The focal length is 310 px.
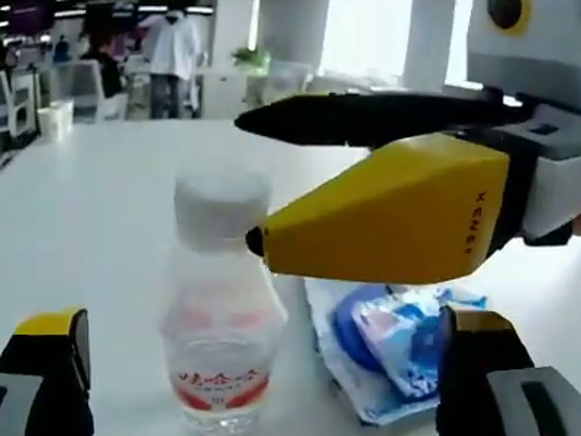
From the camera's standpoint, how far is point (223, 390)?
11.8 centimetres

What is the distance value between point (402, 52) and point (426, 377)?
11.221 feet

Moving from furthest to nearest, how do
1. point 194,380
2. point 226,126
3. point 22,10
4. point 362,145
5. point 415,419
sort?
point 22,10 > point 226,126 > point 415,419 > point 362,145 > point 194,380

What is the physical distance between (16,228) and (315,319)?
0.392 m

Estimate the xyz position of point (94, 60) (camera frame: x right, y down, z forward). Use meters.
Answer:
(-1.543, -1.232, 1.843)

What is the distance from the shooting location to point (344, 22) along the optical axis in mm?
3520

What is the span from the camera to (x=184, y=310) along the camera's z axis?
0.334 feet

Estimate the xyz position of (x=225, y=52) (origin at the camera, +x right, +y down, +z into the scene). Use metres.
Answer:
(-1.077, -2.826, 4.655)

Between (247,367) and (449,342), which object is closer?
(449,342)

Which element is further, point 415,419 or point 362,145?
point 415,419

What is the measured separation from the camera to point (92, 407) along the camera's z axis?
15.6 centimetres

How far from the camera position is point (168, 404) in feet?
0.589

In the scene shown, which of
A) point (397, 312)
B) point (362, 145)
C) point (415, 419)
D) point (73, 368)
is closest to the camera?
point (73, 368)

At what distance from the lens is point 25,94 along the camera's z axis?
6.743ft

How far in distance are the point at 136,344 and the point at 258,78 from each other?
10.416 feet

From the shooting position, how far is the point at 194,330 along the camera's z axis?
10.2cm

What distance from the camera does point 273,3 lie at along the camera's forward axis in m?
4.953

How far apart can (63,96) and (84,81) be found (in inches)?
12.63

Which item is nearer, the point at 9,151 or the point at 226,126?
the point at 226,126

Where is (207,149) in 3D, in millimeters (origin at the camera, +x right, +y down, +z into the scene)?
(-181, -149, 648)

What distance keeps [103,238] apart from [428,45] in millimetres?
3155

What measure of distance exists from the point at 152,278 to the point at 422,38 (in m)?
3.212

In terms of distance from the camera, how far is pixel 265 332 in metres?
0.119
